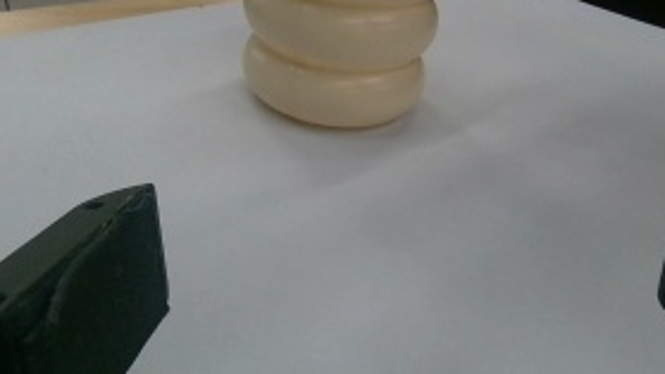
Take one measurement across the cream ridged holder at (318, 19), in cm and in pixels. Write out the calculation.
True size ≈ 9.4 cm
Opposite edges: (249, 19), (437, 19)
Apparent size = 437 − 249 = 188 px
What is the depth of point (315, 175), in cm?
24.2
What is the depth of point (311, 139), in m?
0.265
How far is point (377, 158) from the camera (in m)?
0.260
